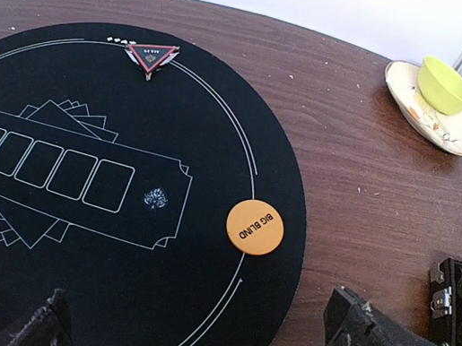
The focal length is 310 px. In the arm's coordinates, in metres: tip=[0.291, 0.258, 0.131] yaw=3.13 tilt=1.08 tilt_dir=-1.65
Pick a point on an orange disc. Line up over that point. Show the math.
Orange disc: at (255, 224)
Where the gripper would land: (182, 333)
Error right in the picture ≈ 0.059 m
Error up in the picture ≈ 0.086 m
Picture right, in the arm's axes = (cos(yaw), sin(yaw)) = (cos(3.13), sin(3.13)) = (-1.000, 0.012)
Picture up, in the arm's axes = (-sin(yaw), cos(yaw)) = (-0.012, -1.000)
Move = error right × picture right + error up × picture up = 0.059 × (-1.000, 0.012) + 0.086 × (-0.012, -1.000) = (-0.060, -0.085) m
New position = tip + move = (0.291, 0.258) + (-0.060, -0.085) = (0.231, 0.173) m
Length of the move = √((-0.060)² + (-0.085)²) = 0.104 m
Lined up already (within 0.02 m)? 0.104 ≥ 0.02, so no
